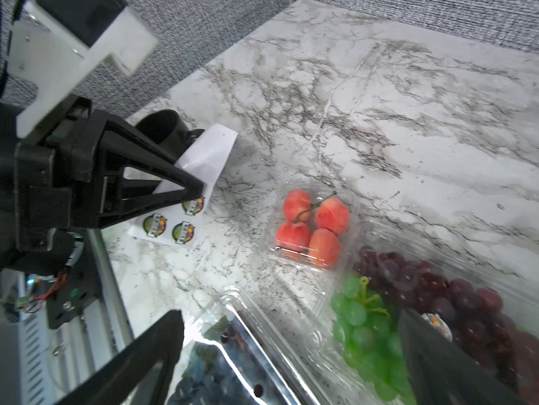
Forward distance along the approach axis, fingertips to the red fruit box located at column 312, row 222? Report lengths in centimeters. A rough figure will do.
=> 18
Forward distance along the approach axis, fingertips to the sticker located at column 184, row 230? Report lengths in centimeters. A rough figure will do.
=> 10
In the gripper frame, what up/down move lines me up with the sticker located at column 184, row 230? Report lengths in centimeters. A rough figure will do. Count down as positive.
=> 3
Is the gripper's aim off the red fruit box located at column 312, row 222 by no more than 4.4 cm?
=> no
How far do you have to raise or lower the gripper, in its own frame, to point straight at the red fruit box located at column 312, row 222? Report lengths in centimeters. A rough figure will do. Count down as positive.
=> 7
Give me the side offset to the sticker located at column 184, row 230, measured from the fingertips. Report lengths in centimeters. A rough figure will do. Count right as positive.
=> -10
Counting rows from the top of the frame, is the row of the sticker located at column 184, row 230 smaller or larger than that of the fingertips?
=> smaller
